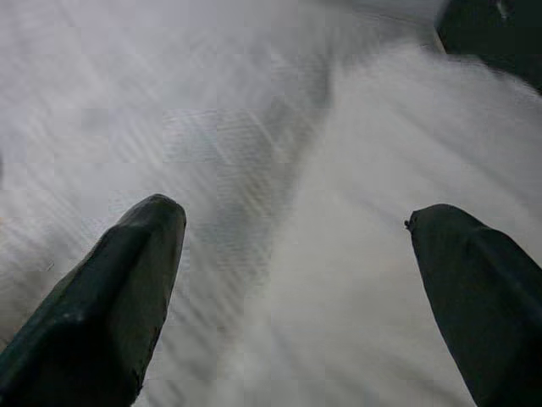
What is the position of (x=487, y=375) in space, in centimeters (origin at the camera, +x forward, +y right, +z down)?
(6.9, 4.3, 3.5)

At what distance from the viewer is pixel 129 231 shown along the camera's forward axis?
0.072m

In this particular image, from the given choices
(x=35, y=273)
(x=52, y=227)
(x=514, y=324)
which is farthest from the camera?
(x=52, y=227)

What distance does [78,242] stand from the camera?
1.232 feet

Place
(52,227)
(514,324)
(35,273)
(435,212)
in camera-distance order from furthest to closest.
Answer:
(52,227) → (35,273) → (435,212) → (514,324)

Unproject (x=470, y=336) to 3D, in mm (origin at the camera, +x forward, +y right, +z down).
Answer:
(74, 42, 29)

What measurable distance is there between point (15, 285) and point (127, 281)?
1.142 feet

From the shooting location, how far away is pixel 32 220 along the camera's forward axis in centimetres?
38.2

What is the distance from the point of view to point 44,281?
335 millimetres

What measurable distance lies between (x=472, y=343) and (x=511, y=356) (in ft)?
0.037

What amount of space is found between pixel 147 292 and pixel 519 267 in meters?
0.074

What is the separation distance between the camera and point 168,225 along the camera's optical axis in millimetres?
86

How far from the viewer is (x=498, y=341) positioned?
65 millimetres

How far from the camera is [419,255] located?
0.099 m

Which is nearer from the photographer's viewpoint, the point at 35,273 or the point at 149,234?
the point at 149,234

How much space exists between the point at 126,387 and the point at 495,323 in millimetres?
73

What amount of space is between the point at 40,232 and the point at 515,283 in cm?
43.0

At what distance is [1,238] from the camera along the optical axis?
0.357 meters

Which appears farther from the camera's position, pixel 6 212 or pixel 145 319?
pixel 6 212

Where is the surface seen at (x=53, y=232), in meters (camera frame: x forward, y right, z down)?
(0.377, -0.241, 0.037)

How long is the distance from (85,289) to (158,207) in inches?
1.27

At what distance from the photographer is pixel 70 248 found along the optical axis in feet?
1.207

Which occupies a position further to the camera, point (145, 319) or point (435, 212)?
point (435, 212)
